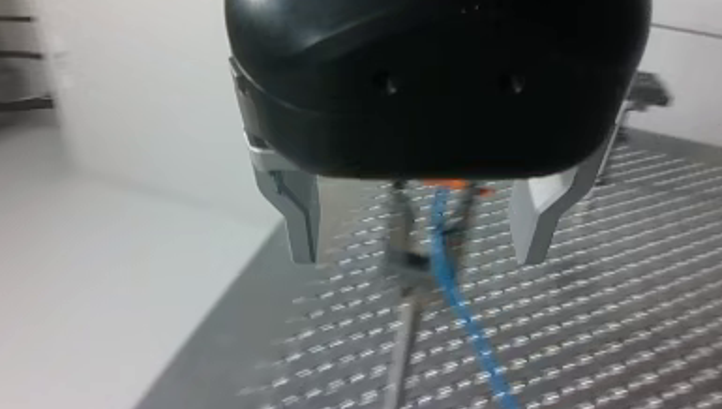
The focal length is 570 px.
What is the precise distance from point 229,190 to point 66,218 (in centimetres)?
44.3

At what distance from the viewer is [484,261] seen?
17.33 inches

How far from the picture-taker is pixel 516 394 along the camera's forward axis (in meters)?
0.334

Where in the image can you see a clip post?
(406,257)

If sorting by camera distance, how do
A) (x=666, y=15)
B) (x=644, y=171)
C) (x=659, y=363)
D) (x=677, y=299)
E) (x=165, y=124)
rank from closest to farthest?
(x=659, y=363), (x=677, y=299), (x=644, y=171), (x=666, y=15), (x=165, y=124)

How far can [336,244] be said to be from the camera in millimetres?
439

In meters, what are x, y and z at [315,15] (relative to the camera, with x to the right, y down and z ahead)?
(-0.006, -0.026, 0.081)

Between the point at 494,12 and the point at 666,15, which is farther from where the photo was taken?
the point at 666,15

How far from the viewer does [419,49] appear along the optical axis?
3.18 inches

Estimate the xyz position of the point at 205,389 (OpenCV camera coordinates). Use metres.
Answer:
(-0.086, 0.103, 0.318)

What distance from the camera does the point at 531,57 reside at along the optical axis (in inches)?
3.22

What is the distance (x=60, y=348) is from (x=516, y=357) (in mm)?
1161

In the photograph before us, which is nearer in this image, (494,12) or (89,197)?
(494,12)

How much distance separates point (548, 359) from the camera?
0.360 m

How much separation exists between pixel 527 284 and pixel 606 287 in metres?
0.061

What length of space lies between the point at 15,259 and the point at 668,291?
4.830 ft

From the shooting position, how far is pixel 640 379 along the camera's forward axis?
353 millimetres

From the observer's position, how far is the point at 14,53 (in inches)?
72.06

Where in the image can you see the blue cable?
[458,304]
